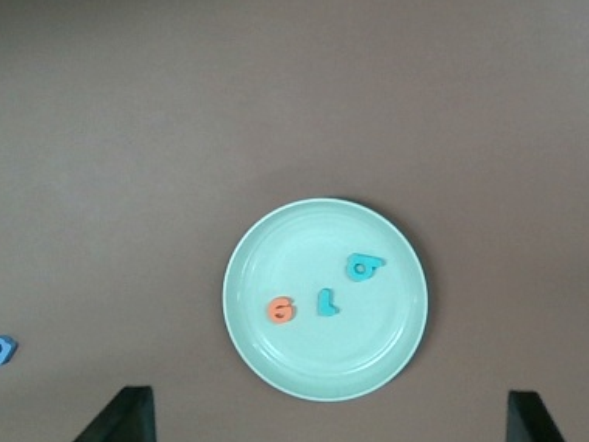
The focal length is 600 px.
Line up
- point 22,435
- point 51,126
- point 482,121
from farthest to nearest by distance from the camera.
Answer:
point 22,435, point 51,126, point 482,121

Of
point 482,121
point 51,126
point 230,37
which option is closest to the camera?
point 482,121

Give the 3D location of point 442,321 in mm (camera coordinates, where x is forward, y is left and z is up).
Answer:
(587, -147, -100)

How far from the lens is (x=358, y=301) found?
23.56 inches

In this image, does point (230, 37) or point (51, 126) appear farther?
point (51, 126)

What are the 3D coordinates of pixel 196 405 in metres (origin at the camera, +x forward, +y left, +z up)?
(0.653, 0.100, -0.191)

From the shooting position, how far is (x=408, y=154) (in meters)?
0.574

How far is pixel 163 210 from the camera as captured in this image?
0.632 m

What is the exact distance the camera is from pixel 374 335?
59.9 centimetres

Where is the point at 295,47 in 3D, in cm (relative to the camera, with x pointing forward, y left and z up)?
(58.3, -0.1, 17.0)

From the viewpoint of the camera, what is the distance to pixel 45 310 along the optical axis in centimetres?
67.3

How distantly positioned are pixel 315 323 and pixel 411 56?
0.917 ft

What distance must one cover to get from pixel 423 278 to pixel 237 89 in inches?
10.22

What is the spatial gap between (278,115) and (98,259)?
24.1cm

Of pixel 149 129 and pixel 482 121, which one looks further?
pixel 149 129

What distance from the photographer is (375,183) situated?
584 millimetres

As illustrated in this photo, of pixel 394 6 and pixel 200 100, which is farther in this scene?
pixel 200 100

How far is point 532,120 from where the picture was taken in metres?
0.546

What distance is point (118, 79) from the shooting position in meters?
0.624

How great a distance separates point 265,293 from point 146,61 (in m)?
0.262

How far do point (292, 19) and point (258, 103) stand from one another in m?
0.088

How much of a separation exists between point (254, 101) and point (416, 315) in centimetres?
26.2

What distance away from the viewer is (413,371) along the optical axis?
60.0 cm
